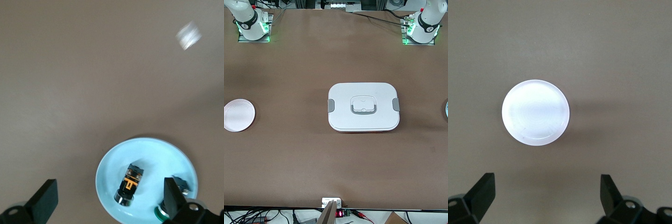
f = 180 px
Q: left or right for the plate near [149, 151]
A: right
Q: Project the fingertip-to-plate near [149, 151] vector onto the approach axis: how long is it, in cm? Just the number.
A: 17.8
